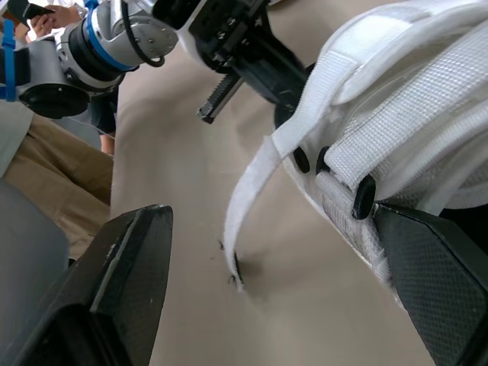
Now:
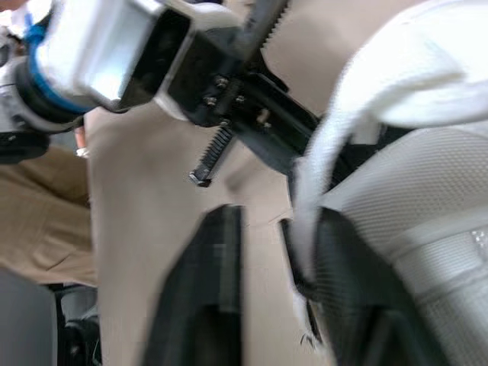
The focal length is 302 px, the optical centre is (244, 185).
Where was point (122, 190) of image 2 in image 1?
[143, 147]
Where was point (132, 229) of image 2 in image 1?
[148, 175]
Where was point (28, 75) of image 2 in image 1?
[84, 33]
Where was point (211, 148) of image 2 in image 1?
[223, 89]
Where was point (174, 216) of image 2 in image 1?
[186, 161]
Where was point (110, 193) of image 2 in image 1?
[132, 150]
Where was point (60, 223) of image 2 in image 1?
[77, 207]
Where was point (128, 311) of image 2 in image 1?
hidden
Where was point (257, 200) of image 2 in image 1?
[257, 143]
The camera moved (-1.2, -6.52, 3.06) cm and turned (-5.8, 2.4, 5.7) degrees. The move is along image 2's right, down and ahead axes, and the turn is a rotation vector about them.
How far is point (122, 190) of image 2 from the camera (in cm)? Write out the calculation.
In image 1: (143, 147)
Lens distortion: small
Corrected for the turn = (143, 147) rotated by (5.8, -2.4, -5.7) degrees = (122, 126)
Disparity in y = 126 − 190 = -64 px
Pixels from centre = 126 − 185 = -59 px
Depth = (focal length × move down − pixels from centre × move ahead) ÷ disparity = (302 × (-6.52) − (-59) × 3.06) ÷ (-64) = (-1969.04 − (-180.54)) ÷ (-64) = -1788.5 ÷ (-64) = 27.9 cm
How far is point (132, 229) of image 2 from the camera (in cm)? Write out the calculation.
In image 1: (148, 175)
Lens distortion: small
Corrected for the turn = (148, 175) rotated by (5.8, -2.4, -5.7) degrees = (131, 154)
Disparity in y = 154 − 229 = -75 px
Pixels from centre = 154 − 185 = -31 px
Depth = (focal length × move down − pixels from centre × move ahead) ÷ disparity = (302 × (-6.52) − (-31) × 3.06) ÷ (-75) = (-1969.04 − (-94.86)) ÷ (-75) = -1874.18 ÷ (-75) = 25.0 cm
